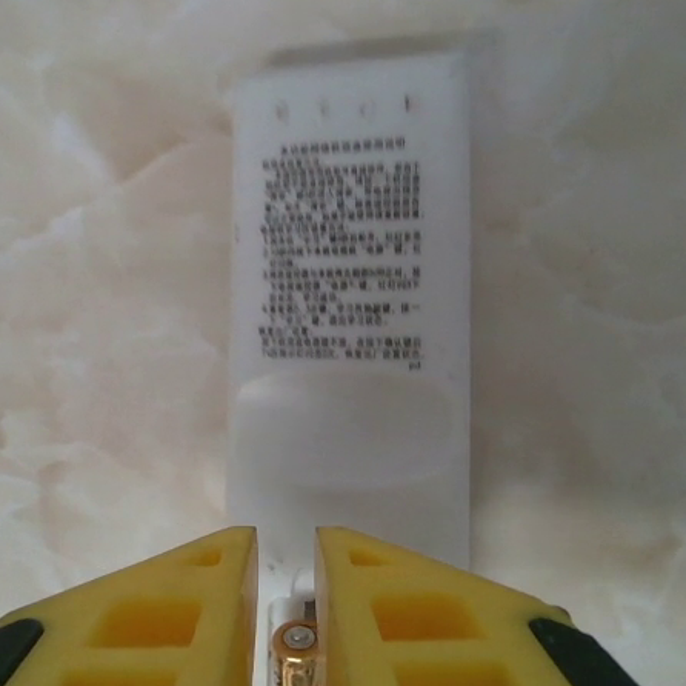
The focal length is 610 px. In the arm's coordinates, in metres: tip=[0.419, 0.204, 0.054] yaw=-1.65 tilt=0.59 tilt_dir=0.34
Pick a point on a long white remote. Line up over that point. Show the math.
Long white remote: pixel (349, 391)
Where the gripper would land: (316, 523)
Offset right in the picture ≈ 0.006 m
Offset up in the picture ≈ 0.025 m
Picture right, in the arm's axes = (cos(yaw), sin(yaw)) = (cos(-1.65), sin(-1.65)) = (-0.079, -0.997)
Picture up, in the arm's axes = (-sin(yaw), cos(yaw)) = (0.997, -0.079)
Move = offset right * picture right + offset up * picture up = 0.006 * (-0.079, -0.997) + 0.025 * (0.997, -0.079) = (0.024, -0.008) m
Target = tip + move = (0.419, 0.204) + (0.024, -0.008) = (0.443, 0.196) m
Length of the move = sqrt(0.024^2 + (-0.008)^2) = 0.025 m
Lined up already (within 0.02 m)? 0.025 >= 0.02, so no
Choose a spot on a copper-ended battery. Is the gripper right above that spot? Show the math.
Copper-ended battery: pixel (294, 648)
Where the gripper would land: (316, 523)
Offset right in the picture ≈ -0.003 m
Offset up in the picture ≈ -0.021 m
Picture right, in the arm's axes = (cos(yaw), sin(yaw)) = (cos(-1.65), sin(-1.65)) = (-0.079, -0.997)
Picture up, in the arm's axes = (-sin(yaw), cos(yaw)) = (0.997, -0.079)
Move = offset right * picture right + offset up * picture up = -0.003 * (-0.079, -0.997) + (-0.021) * (0.997, -0.079) = (-0.021, 0.005) m
Target = tip + move = (0.419, 0.204) + (-0.021, 0.005) = (0.398, 0.209) m
Length of the move = sqrt((-0.021)^2 + 0.005^2) = 0.022 m
Lined up (within 0.02 m)? 0.022 >= 0.02, so no
